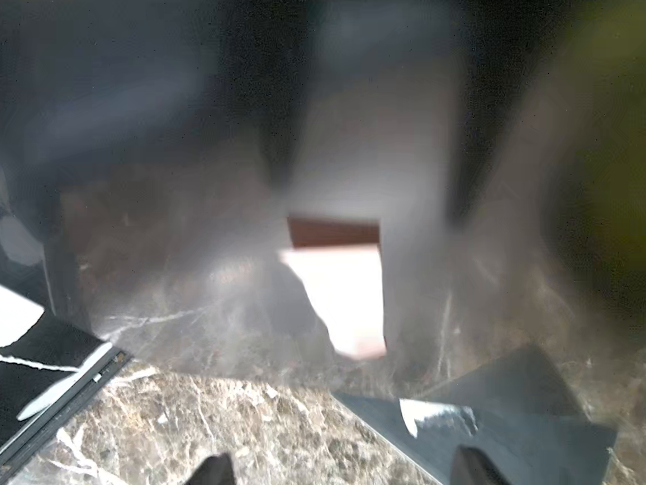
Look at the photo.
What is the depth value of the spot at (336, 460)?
Close to 345 mm.
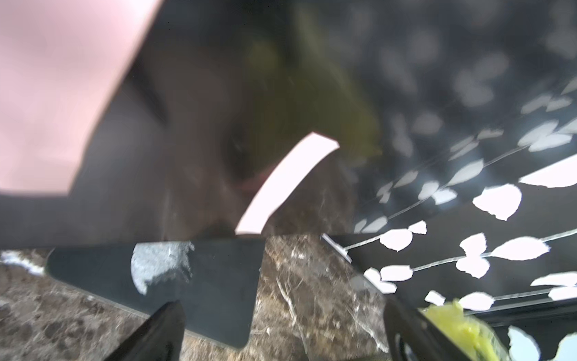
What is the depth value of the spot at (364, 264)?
Close to 721 mm.
